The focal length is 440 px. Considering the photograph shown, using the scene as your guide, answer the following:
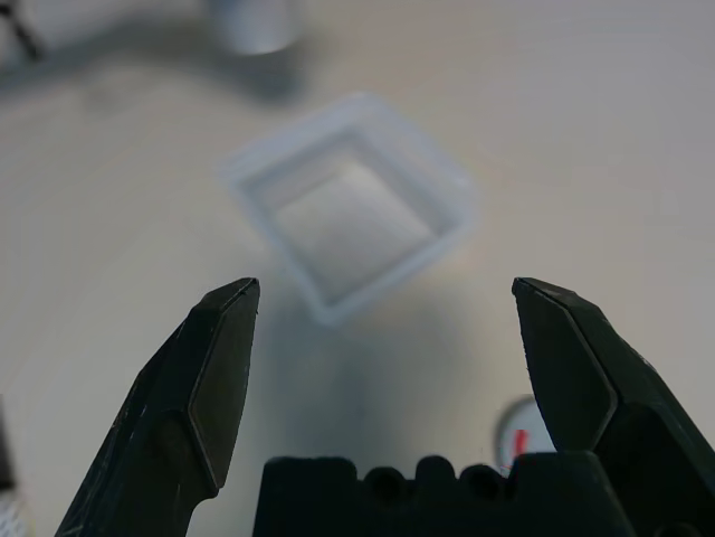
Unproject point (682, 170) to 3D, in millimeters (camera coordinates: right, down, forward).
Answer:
(207, -61, 273)

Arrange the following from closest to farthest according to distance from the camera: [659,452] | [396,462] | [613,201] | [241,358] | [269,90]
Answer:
[659,452] < [241,358] < [396,462] < [613,201] < [269,90]

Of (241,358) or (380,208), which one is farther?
(380,208)

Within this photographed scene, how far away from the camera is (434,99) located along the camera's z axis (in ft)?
1.087

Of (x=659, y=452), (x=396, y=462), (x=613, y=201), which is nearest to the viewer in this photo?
(x=659, y=452)

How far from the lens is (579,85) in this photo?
1.081 ft

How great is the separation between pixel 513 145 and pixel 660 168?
0.090 meters

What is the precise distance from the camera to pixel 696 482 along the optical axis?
0.064m

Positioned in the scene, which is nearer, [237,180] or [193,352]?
[193,352]

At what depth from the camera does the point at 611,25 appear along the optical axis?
0.374 m

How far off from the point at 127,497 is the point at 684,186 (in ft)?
1.050

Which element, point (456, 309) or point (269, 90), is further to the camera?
point (269, 90)

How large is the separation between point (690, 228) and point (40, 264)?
0.374 meters

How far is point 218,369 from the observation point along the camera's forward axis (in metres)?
0.090

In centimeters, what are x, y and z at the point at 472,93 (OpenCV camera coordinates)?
(9.2, -13.2, 33.3)

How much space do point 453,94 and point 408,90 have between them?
1.34 inches

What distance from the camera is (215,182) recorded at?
292 mm

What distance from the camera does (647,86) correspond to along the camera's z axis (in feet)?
1.061

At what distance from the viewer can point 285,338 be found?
0.729 ft

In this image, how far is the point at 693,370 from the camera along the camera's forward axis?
0.200 m

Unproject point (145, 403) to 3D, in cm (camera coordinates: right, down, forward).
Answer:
(-3.5, 2.3, 7.6)

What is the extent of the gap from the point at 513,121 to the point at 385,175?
0.342 feet

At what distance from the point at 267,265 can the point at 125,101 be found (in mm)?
216
